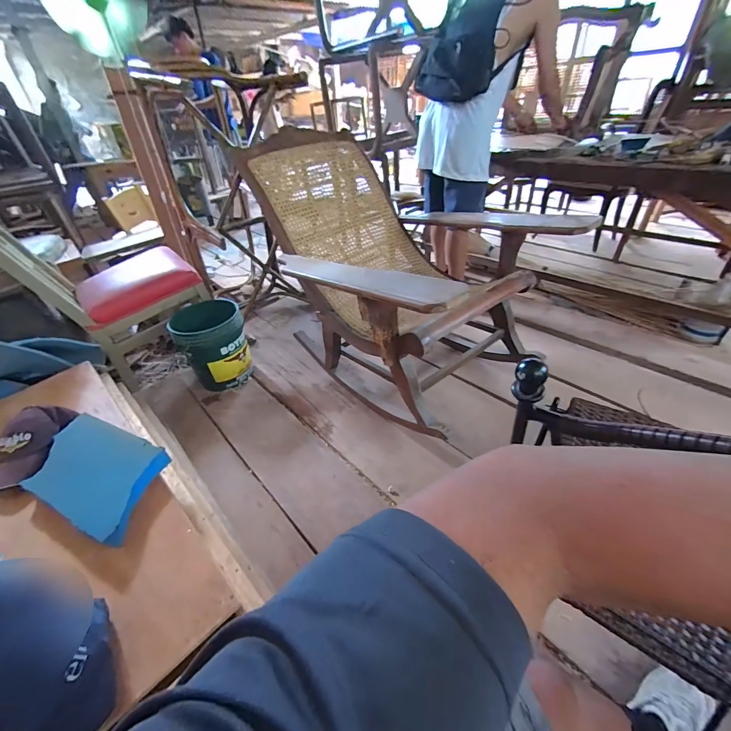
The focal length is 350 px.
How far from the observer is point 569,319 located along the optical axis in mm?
1903

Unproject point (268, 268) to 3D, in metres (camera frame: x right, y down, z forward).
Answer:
(-0.539, -0.542, 1.951)

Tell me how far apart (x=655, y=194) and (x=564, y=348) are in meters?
1.23

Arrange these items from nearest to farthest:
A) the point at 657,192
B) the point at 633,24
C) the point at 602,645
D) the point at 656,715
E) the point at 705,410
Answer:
the point at 656,715 < the point at 602,645 < the point at 705,410 < the point at 633,24 < the point at 657,192

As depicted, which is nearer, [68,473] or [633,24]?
[68,473]

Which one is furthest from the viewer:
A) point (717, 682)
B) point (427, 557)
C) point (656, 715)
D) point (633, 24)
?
point (633, 24)

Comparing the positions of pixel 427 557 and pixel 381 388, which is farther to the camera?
pixel 381 388

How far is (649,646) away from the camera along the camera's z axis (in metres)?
0.47

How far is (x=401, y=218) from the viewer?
169.1cm

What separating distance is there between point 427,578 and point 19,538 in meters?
1.03

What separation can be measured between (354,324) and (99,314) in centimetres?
111.0

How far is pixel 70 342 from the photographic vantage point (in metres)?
1.31

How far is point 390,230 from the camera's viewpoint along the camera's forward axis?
158.8cm

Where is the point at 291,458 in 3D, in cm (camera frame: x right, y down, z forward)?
(-27.3, 34.2, 128.4)

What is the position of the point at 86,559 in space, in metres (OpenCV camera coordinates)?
(-0.546, 0.380, 0.682)

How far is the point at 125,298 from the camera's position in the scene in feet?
4.96

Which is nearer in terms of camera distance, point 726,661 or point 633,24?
point 726,661

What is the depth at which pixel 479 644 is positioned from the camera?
0.377ft

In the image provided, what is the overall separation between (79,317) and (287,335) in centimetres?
90.6

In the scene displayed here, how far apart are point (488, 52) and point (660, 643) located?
1774 millimetres

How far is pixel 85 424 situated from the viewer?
37.15 inches

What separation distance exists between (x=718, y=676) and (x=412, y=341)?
0.80 metres

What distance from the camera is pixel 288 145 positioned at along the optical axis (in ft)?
4.81
